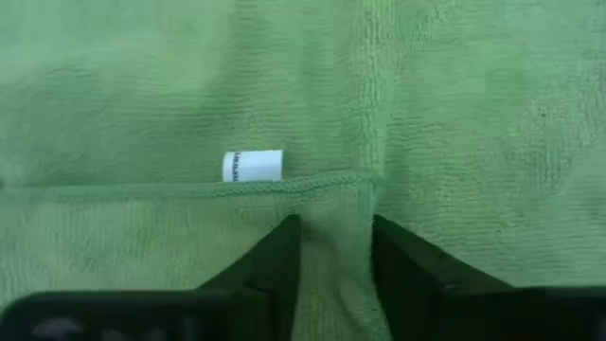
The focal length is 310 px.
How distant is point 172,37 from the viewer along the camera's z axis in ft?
0.387

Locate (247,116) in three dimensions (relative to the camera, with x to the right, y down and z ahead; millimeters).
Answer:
(-21, -20, 113)

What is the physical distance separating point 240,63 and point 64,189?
0.264 feet

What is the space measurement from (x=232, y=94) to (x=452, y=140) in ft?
0.267

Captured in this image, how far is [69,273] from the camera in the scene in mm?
109

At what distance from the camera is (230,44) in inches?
4.55

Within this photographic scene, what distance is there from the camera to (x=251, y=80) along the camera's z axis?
0.375 ft

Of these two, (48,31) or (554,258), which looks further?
(48,31)

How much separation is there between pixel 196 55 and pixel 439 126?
0.094m

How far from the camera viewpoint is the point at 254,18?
0.117 m

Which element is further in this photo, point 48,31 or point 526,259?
point 48,31

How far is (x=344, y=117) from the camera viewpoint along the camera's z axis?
11.1 centimetres

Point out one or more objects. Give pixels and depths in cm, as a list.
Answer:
- small white tag (253, 166): 10.7 cm

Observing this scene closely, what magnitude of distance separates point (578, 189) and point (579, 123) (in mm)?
23

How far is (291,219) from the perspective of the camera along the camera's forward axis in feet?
0.319

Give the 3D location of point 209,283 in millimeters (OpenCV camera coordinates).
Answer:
(-19, 22, 61)

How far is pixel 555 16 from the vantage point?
11.1 cm
